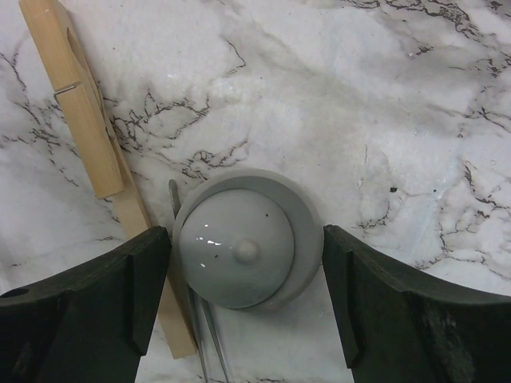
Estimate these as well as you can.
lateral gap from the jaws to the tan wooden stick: 72mm left
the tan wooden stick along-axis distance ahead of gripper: 30mm
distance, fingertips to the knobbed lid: 24mm
